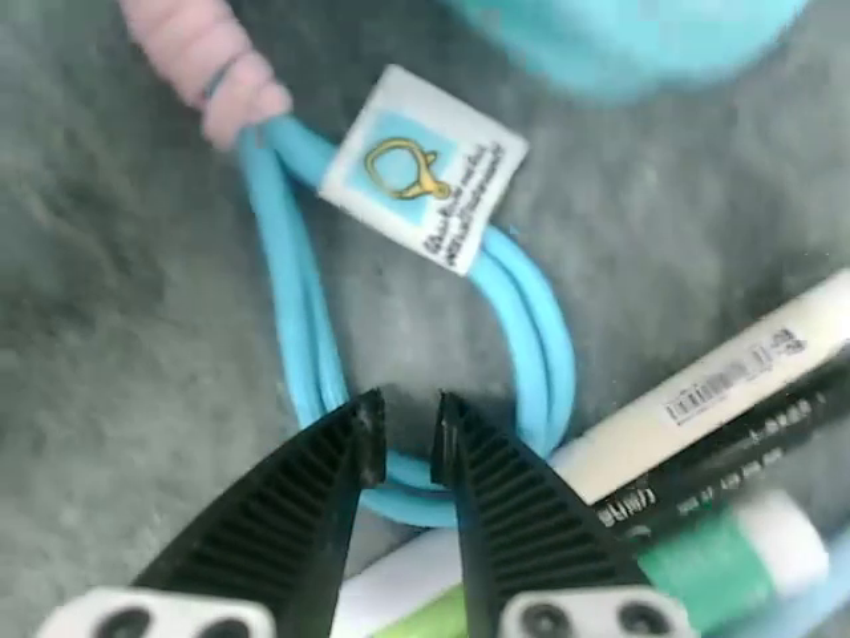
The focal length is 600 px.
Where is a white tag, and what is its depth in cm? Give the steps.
Position in the image: (423, 166)
Endpoints: (350, 128), (493, 207)
Size in the image = √((493 - 350)² + (207 - 128)²) = 163 px
Physical size ≈ 2.9 cm
Distance from the camera = focal length · physical size / size in the image = 600 · 2.9 / 163 = 10.7 cm
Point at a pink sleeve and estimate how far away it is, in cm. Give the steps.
Position in the image: (193, 40)
Endpoints: (169, 80), (243, 28)
Size in the image = √((243 - 169)² + (80 - 28)²) = 90 px
Physical size ≈ 1.5 cm
Distance from the camera = focal length · physical size / size in the image = 600 · 1.5 / 90 = 10.0 cm
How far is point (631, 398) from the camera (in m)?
0.125
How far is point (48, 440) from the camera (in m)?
0.116
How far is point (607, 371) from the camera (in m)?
0.123
